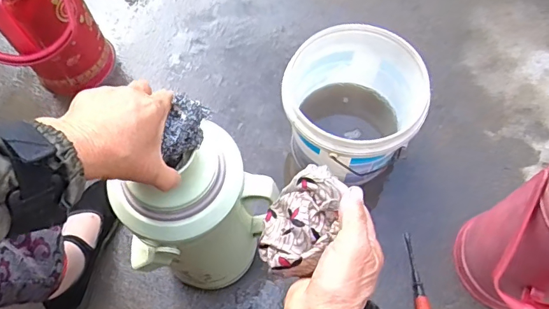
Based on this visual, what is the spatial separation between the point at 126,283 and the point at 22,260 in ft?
0.722

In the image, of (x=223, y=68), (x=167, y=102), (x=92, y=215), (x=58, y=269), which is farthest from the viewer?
(x=223, y=68)

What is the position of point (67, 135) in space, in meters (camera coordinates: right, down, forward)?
(-0.141, -0.013, 0.303)

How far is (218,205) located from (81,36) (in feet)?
1.719

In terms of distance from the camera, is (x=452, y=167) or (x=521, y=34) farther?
(x=521, y=34)

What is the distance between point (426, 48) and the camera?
0.918m

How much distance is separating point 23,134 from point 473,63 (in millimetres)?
848

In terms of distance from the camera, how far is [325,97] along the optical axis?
81.2cm

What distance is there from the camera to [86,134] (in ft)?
1.041

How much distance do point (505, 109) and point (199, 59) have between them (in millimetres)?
607

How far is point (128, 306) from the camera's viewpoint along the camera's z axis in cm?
71.8

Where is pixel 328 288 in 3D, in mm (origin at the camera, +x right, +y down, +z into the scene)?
(37, 91, 299)

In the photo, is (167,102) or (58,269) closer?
(167,102)

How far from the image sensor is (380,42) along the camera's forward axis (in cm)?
71.1

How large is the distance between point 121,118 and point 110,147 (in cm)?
2.9

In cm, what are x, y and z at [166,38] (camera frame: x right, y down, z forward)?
(-22.7, -24.3, 93.9)

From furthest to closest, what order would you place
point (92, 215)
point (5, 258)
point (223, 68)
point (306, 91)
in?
point (223, 68)
point (306, 91)
point (92, 215)
point (5, 258)

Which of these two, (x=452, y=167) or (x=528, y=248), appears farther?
(x=452, y=167)

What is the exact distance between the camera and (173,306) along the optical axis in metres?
0.717

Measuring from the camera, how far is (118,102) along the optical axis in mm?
357

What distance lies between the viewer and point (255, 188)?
19.56 inches

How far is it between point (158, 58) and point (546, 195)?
0.733 meters

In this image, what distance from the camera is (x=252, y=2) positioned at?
97.7 centimetres
